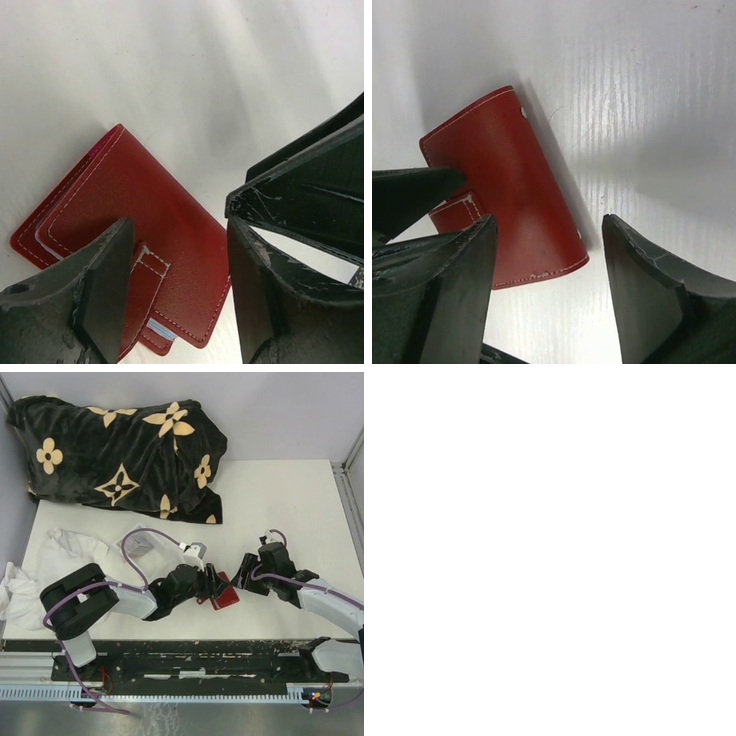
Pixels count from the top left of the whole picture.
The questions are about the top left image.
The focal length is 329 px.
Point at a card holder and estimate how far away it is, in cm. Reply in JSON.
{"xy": [138, 205], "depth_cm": 15.9}
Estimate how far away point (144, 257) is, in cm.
15.6
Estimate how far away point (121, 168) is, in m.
0.16
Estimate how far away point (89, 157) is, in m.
0.17
